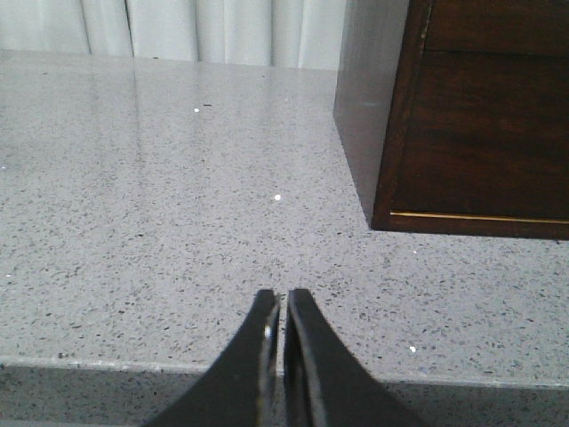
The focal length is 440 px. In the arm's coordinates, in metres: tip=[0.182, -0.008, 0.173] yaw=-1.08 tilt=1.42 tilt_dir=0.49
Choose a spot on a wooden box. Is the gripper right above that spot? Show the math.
Wooden box: at (462, 115)
Spot straight below the gripper: below the image
Gap right in the image ≈ 0.106 m
Gap up in the image ≈ 0.163 m
Image right, in the arm's axes = (cos(yaw), sin(yaw)) = (cos(-1.08), sin(-1.08)) = (0.471, -0.882)
Image up, in the arm's axes = (-sin(yaw), cos(yaw)) = (0.882, 0.471)
Move = gap right * image right + gap up * image up = 0.106 * (0.471, -0.882) + 0.163 * (0.882, 0.471) = (0.194, -0.017) m
Target = tip + move = (0.182, -0.008) + (0.194, -0.017) = (0.376, -0.025) m
Length of the move = sqrt(0.194^2 + (-0.017)^2) = 0.195 m
Lined up (within 0.02 m)? 0.195 >= 0.02, so no
